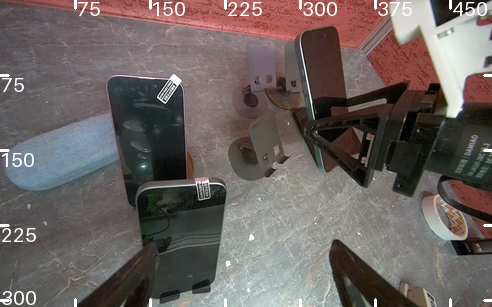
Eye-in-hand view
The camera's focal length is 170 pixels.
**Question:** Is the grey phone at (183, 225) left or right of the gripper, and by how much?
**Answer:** In the left-right direction, the grey phone at (183, 225) is displaced from the claw by 5.3 centimeters to the left.

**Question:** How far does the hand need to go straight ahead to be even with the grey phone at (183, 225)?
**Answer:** To be level with the grey phone at (183, 225), the gripper must still advance 5.1 centimeters.

